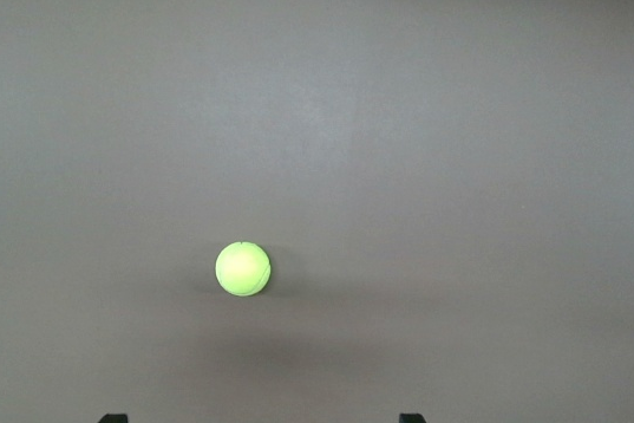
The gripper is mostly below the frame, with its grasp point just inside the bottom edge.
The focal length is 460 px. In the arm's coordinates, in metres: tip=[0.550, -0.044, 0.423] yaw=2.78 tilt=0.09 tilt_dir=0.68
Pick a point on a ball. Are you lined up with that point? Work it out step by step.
Ball: at (241, 268)
Spot straight below the gripper: (300, 243)
Offset right in the picture ≈ -0.068 m
Offset up in the picture ≈ -0.020 m
Picture right, in the arm's axes = (cos(yaw), sin(yaw)) = (cos(2.78), sin(2.78)) = (-0.935, 0.354)
Picture up, in the arm's axes = (-sin(yaw), cos(yaw)) = (-0.354, -0.935)
Move = offset right × picture right + offset up × picture up = -0.068 × (-0.935, 0.354) + (-0.020) × (-0.354, -0.935) = (0.071, -0.005) m
Goal = tip + move = (0.550, -0.044) + (0.071, -0.005) = (0.621, -0.049) m
Distance to move = √(0.071² + (-0.005)²) = 0.071 m
Lined up (within 0.02 m)? 0.071 ≥ 0.02, so no
